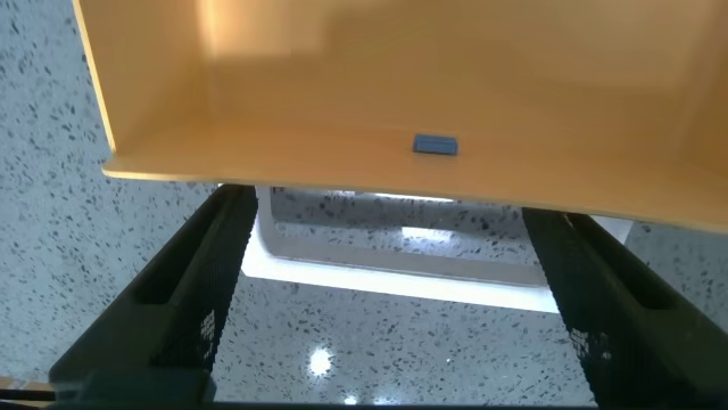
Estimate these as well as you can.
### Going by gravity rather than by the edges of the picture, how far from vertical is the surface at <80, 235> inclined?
90 degrees

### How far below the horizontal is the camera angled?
65 degrees

